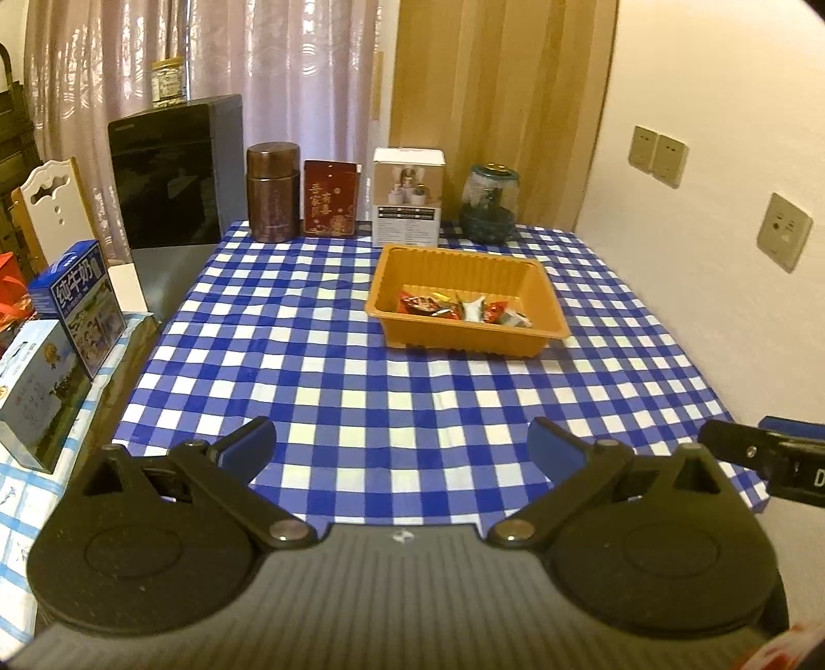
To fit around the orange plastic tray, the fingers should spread 0.272 metres.
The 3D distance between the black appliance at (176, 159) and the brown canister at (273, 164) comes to 0.354 metres.
